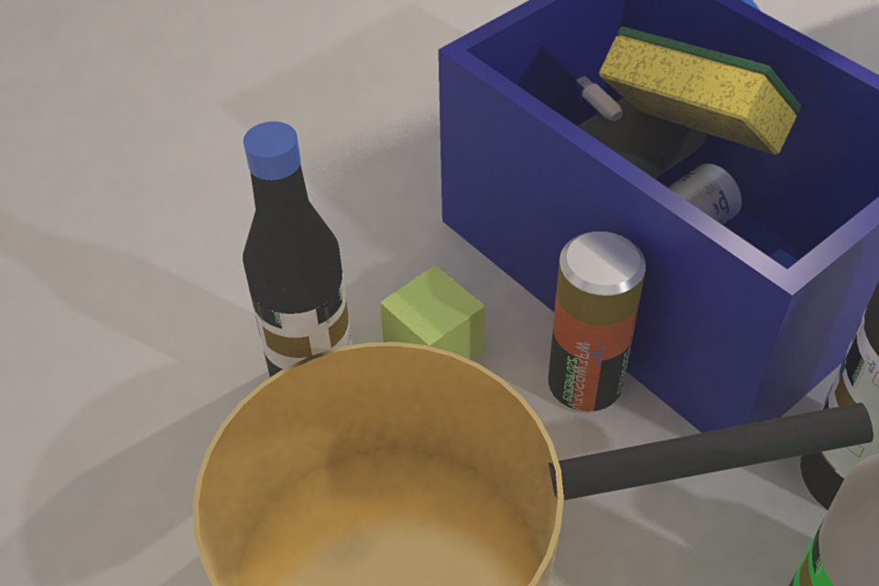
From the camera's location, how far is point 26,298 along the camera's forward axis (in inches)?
32.49

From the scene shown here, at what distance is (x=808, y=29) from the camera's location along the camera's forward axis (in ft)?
3.376

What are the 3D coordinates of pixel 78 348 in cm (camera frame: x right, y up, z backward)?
(-26.7, -4.1, -79.2)

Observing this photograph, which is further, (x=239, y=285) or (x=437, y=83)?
(x=437, y=83)

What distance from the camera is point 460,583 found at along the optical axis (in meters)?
0.661

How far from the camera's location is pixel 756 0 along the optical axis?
3.484 feet

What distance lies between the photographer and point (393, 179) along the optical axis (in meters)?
0.904

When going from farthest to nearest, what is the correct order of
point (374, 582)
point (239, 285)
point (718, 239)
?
1. point (239, 285)
2. point (374, 582)
3. point (718, 239)

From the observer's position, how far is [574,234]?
28.71 inches

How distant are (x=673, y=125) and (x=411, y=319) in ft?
0.817

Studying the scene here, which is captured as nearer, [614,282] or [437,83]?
[614,282]

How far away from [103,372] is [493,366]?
0.927ft

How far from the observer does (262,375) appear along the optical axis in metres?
0.773

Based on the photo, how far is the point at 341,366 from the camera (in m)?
0.652

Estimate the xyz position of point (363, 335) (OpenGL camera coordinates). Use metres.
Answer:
(-0.057, -0.032, -0.795)

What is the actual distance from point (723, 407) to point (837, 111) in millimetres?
224

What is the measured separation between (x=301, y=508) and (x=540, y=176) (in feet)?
0.893
